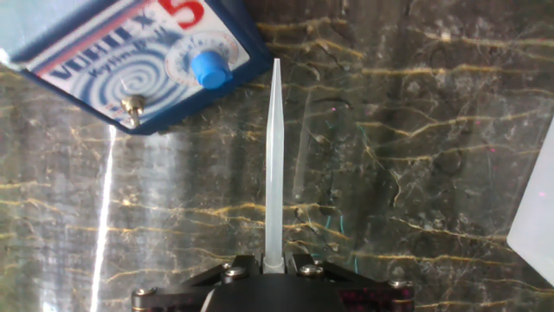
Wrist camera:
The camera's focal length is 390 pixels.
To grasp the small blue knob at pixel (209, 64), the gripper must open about 2cm.
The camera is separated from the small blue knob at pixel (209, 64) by 25cm.
